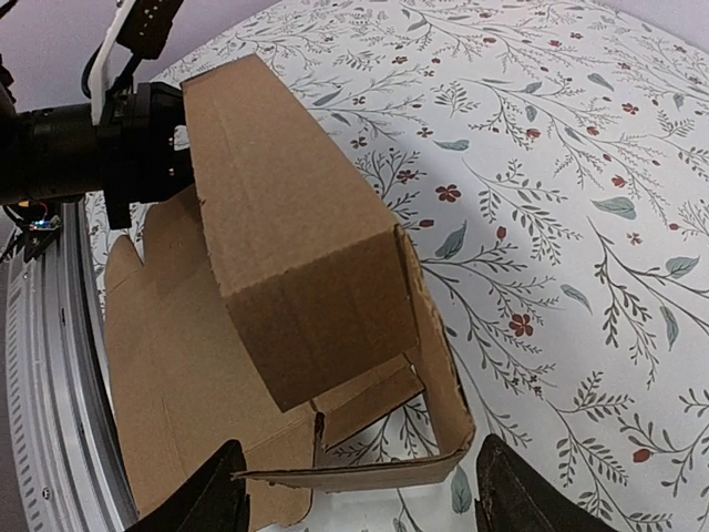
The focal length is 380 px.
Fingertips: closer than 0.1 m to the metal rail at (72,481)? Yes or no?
No.
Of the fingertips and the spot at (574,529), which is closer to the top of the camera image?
The fingertips.
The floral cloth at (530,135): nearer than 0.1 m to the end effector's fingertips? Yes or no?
No.
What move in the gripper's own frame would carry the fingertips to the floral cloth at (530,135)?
Right: 0.137 m, up: 0.068 m, forward: 0.218 m.
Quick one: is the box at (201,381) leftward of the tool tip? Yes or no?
Yes.
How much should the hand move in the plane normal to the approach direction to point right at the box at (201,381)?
Left: 0.092 m, down: 0.061 m.
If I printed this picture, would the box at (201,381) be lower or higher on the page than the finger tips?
Higher.
